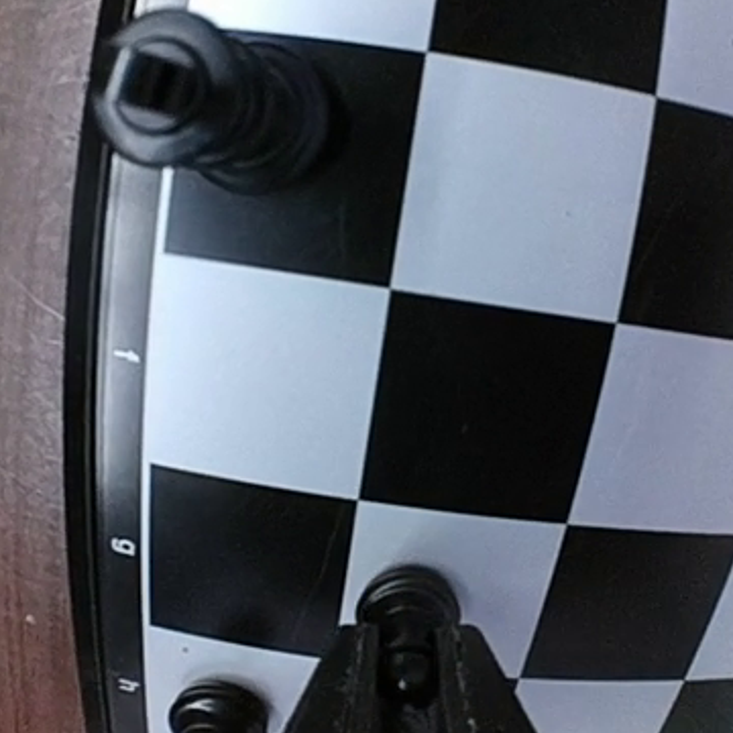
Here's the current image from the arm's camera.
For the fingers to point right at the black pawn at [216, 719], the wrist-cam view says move down.
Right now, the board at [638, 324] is 59 mm from the gripper tips.
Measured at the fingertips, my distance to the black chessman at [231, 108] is 80 mm.
